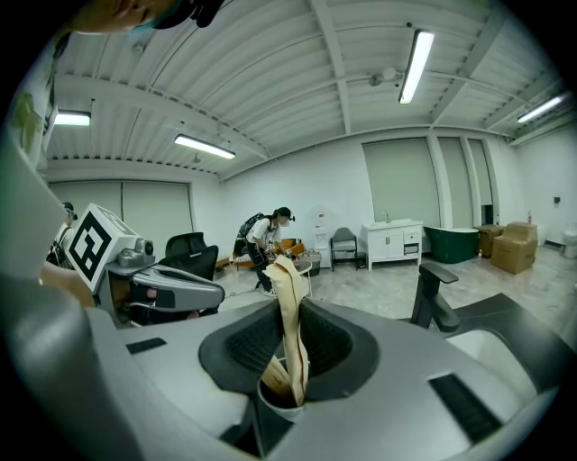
the point at (195, 220) depth estimate: 3.44 m
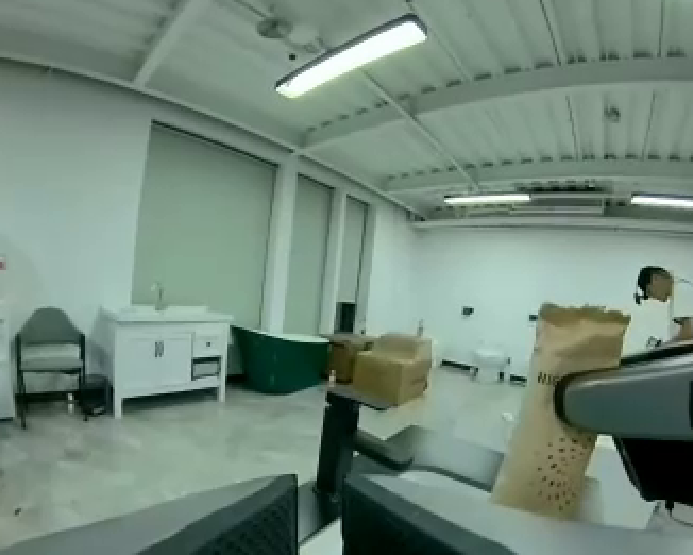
the point at (511, 132) depth estimate: 3.48 m
